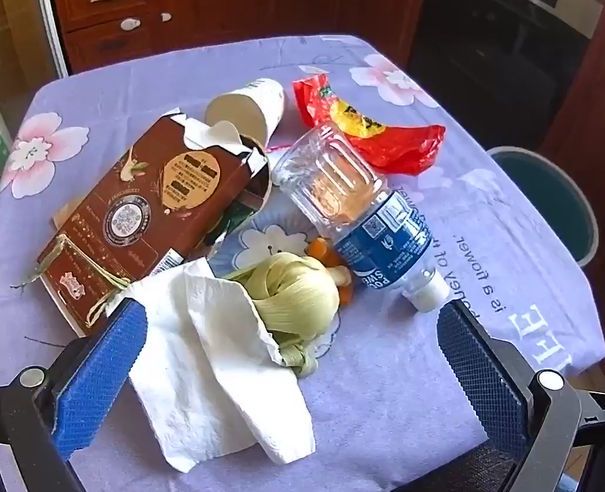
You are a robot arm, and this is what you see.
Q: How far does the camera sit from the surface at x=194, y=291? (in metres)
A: approximately 0.208 metres
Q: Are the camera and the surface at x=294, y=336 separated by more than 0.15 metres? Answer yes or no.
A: yes
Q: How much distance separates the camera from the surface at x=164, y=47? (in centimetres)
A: approximately 124.0 centimetres
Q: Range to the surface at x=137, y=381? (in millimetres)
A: approximately 186 millimetres
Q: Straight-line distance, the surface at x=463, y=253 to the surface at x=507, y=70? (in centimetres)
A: approximately 72.5 centimetres
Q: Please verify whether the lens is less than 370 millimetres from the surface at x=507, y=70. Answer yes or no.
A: no
